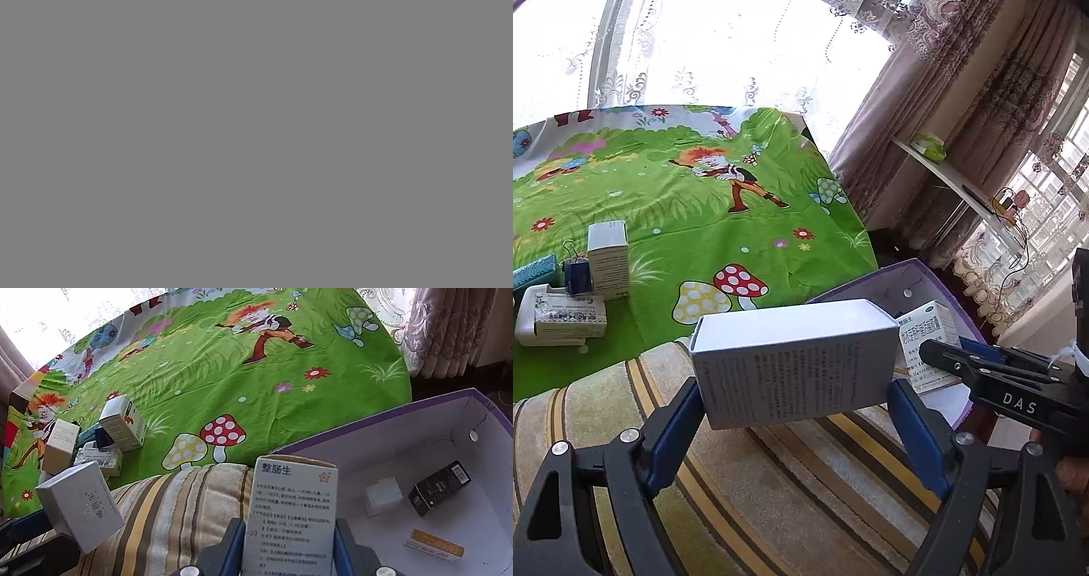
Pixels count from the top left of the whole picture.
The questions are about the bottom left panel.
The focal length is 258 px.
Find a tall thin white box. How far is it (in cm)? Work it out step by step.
Location: (289, 527)
Edges: (245, 529), (333, 536)
Apparent size = sqrt((333 - 245)**2 + (536 - 529)**2) = 88 px
True size ~ 3.8 cm
Depth = focal length * true size / apparent size = 258 * 3.8 / 88 = 11.1 cm
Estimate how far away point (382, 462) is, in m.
0.362
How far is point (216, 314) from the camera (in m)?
0.535
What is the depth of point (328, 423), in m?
0.292
